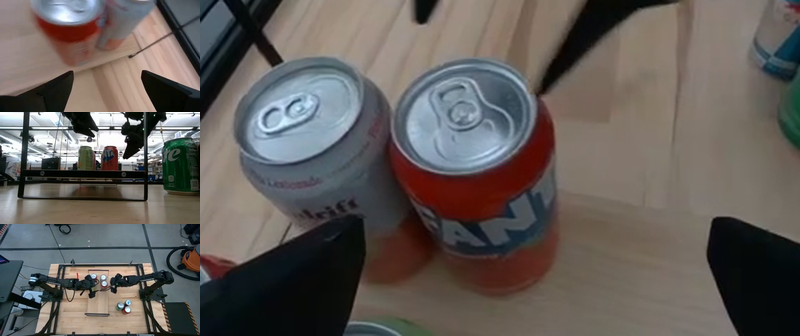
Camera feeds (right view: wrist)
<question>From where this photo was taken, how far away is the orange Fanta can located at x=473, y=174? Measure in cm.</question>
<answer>17.2 cm.</answer>
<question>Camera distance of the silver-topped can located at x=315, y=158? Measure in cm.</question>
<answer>18.7 cm.</answer>
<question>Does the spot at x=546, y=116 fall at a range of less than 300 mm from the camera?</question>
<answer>Yes.</answer>
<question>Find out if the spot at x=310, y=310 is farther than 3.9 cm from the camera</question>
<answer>Yes.</answer>
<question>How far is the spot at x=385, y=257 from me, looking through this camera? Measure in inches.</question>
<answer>10.0 in.</answer>
